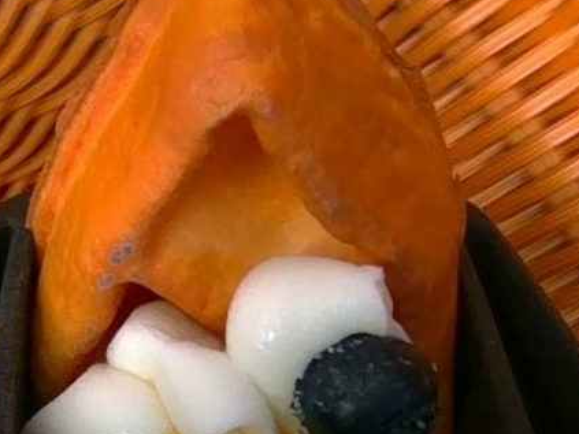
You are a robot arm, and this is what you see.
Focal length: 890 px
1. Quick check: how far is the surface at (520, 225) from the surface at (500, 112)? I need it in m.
0.019 m
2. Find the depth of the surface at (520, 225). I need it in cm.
15.7 cm
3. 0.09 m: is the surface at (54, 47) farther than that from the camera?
Yes
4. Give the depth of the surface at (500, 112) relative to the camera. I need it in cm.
15.8 cm
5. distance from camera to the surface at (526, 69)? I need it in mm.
155 mm
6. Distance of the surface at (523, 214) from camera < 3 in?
No
